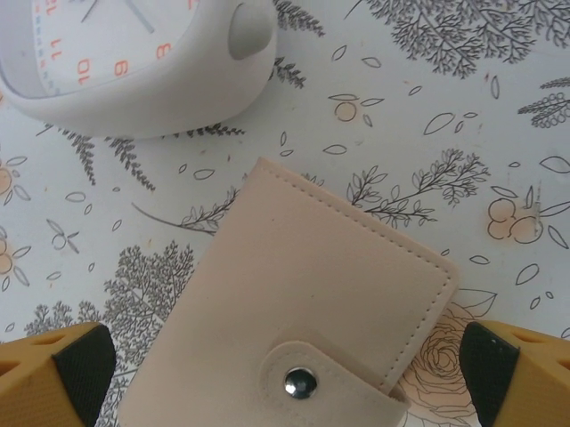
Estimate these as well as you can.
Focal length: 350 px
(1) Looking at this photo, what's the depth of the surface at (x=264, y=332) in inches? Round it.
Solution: 4 in
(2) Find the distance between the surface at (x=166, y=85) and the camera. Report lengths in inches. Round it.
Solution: 4 in
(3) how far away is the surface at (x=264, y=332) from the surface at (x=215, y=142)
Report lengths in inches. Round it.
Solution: 3 in
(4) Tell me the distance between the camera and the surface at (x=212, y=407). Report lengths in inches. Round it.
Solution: 4 in
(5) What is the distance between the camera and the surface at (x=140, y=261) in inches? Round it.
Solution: 6 in
